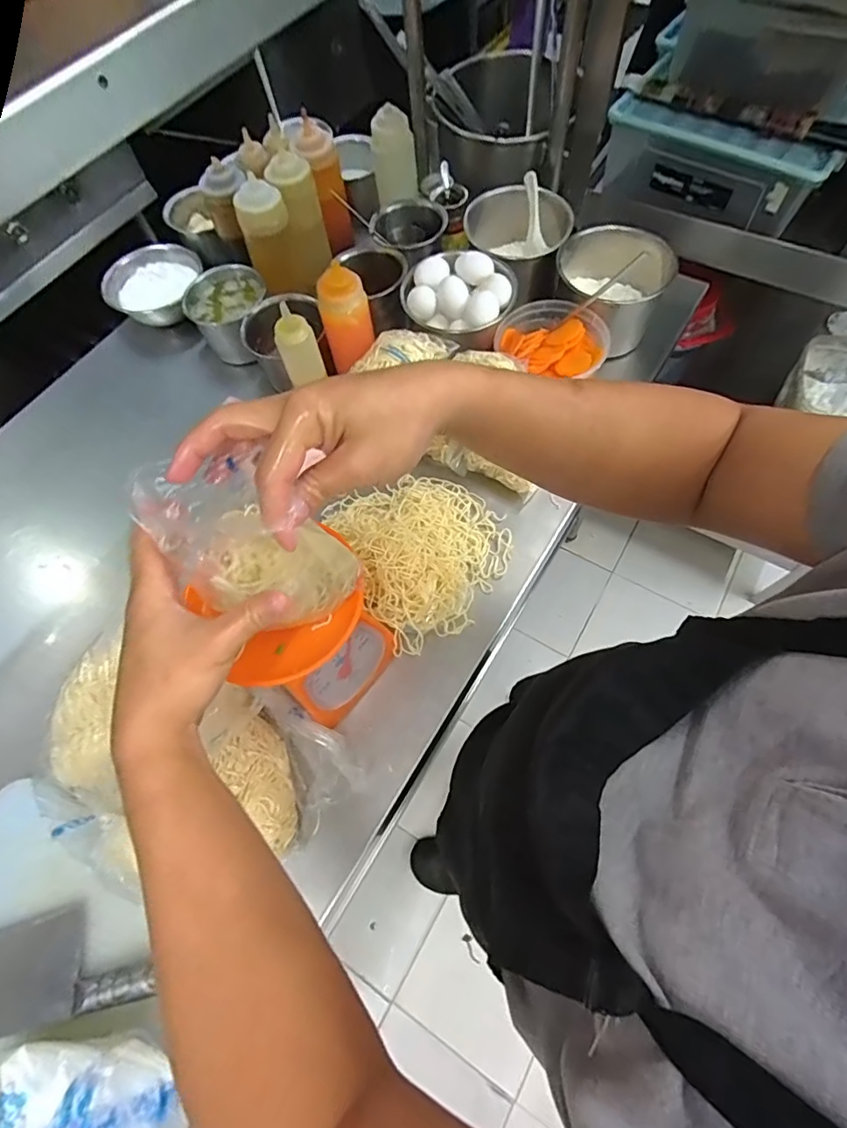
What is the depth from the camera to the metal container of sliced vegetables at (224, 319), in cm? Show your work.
Edges: (230, 264), (230, 365)
Real span across the view ≈ 15.7 cm
Apparent span = 365 - 264 = 101 px
Focal length ≈ 510 px
Depth = focal length · real span / apparent span = 510 · 15.7 / 101 = 79.3 cm
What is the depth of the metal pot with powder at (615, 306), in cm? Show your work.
Edges: (617, 224), (617, 359)
Real span across the view ≈ 19.3 cm
Apparent span = 359 - 224 = 135 px
Depth = focal length · real span / apparent span = 510 · 19.3 / 135 = 72.9 cm
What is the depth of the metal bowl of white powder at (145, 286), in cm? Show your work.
Edges: (104, 275), (199, 274)
Real span across the view ≈ 15.4 cm
Apparent span = √((199 - 104)² + (275 - 274)²) = 95 px
Depth = focal length · real span / apparent span = 510 · 15.4 / 95 = 82.7 cm
